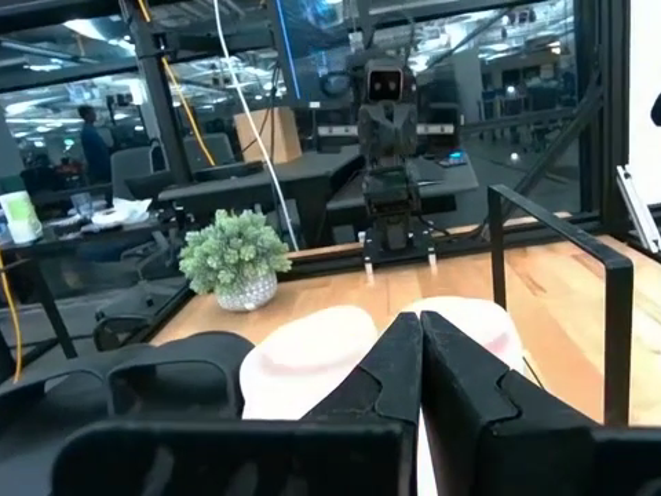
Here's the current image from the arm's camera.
true distance point (398, 365) to point (433, 440) ... 0.02 m.
camera range to point (4, 331) ... 3.15 m.
farther from lens, point (234, 291) or point (433, 440) ... Point (234, 291).
sensor-to-point (398, 365) distance ... 0.07 m.
point (112, 267) distance to camera ... 3.61 m.
point (135, 115) camera range ... 3.63 m.
camera depth of point (167, 270) ... 3.45 m.
